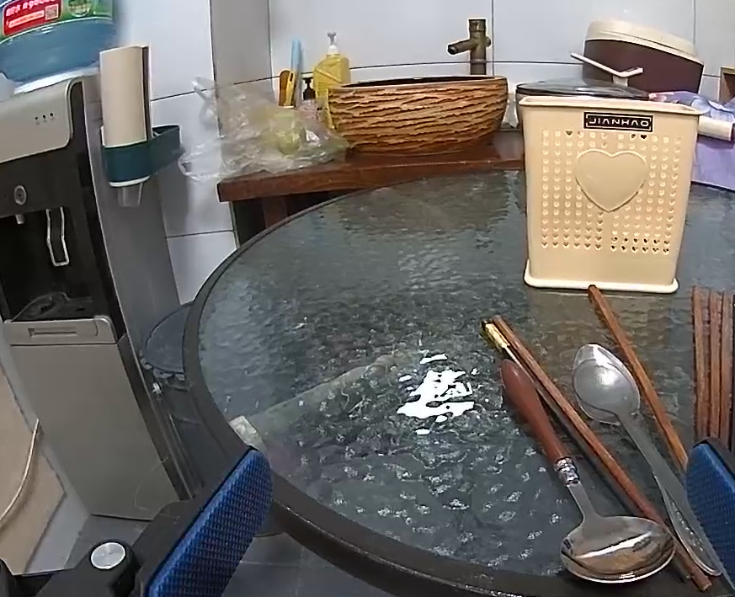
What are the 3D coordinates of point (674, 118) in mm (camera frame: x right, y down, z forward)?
(221, -137, 316)

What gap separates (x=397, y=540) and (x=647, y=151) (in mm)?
319

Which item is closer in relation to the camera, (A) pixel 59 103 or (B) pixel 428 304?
(B) pixel 428 304

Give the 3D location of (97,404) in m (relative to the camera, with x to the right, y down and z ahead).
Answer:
(-0.566, 0.210, 0.945)

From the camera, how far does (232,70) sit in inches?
40.58

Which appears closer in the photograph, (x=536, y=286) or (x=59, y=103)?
(x=536, y=286)

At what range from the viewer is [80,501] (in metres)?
1.093

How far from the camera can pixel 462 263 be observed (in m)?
0.490

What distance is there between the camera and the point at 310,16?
4.019 ft

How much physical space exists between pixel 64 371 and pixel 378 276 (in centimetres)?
79.4

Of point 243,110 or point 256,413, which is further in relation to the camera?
point 243,110

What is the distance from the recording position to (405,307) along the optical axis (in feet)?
1.382

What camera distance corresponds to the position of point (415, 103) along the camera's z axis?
90.0 cm

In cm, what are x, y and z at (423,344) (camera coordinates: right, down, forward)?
(3.9, 3.3, 36.5)

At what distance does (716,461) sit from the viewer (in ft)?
0.274

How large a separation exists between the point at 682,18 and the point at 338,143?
1038mm

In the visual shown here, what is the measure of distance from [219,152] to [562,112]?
0.772 metres

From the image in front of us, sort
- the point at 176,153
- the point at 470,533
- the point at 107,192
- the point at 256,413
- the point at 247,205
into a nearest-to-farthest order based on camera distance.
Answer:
1. the point at 470,533
2. the point at 256,413
3. the point at 107,192
4. the point at 176,153
5. the point at 247,205

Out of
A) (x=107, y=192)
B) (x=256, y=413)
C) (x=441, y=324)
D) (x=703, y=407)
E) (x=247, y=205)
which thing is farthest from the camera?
(x=247, y=205)

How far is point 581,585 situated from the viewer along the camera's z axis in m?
0.171

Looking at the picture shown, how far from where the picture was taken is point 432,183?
0.786 meters

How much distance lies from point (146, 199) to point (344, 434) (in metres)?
0.869

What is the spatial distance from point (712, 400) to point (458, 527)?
0.168 m
